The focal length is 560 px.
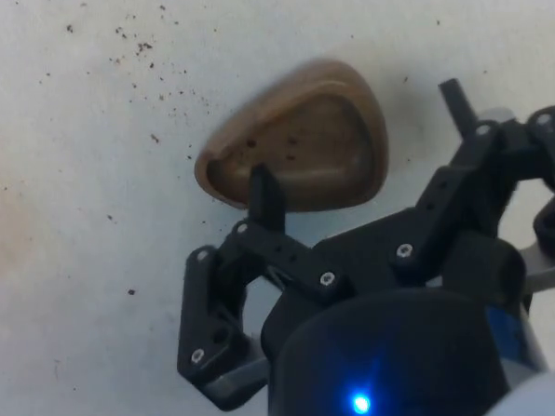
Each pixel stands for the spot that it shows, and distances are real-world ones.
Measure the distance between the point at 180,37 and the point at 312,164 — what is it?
0.292ft

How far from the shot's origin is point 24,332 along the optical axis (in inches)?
14.99

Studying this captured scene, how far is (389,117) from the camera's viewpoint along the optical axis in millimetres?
290

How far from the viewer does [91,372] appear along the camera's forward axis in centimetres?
40.9

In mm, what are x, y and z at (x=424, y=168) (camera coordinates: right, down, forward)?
(80, -21, 310)

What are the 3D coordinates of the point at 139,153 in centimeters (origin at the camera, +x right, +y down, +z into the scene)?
(-7.3, -2.9, 29.9)

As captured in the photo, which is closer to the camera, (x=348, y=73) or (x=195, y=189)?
(x=348, y=73)

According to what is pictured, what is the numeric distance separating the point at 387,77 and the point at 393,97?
11mm

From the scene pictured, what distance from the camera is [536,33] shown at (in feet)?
0.87

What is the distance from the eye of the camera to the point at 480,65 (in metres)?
0.28

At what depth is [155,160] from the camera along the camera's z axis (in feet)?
0.99

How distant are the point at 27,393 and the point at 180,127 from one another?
0.847 ft

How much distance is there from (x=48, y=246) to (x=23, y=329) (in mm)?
80

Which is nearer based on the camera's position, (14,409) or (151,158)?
(151,158)

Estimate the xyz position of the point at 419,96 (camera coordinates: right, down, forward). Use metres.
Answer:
(0.071, -0.056, 0.284)

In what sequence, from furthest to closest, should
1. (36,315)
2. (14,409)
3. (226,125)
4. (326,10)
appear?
1. (14,409)
2. (36,315)
3. (226,125)
4. (326,10)

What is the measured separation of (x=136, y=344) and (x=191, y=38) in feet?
0.73

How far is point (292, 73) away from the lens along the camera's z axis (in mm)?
275

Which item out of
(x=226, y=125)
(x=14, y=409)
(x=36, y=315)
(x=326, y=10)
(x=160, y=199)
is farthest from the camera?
(x=14, y=409)

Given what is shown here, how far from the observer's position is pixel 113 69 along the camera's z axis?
0.890 feet

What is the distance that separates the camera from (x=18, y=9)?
254mm

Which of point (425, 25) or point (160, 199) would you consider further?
point (160, 199)

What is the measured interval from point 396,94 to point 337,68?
36 mm
